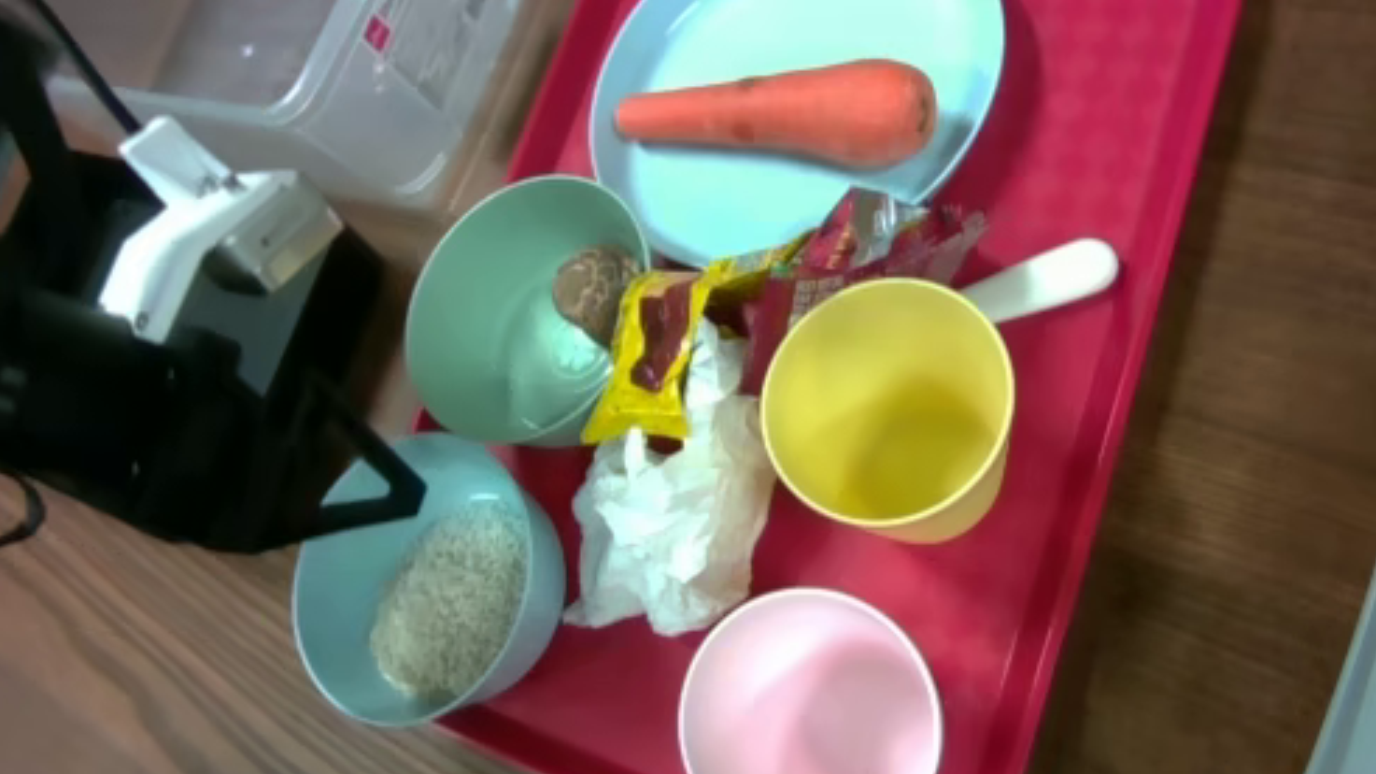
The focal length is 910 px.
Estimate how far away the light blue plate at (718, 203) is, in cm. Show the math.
Actual size ≈ 17.5 cm
Edges: (589, 131), (973, 131)
Size in pixels = 973 - 589 = 384 px
Distance from the camera = focal length · actual size / size in pixels = 910 · 17.5 / 384 = 41.5 cm
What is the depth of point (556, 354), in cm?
41.8
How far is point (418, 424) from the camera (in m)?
0.428
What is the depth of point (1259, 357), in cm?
31.6
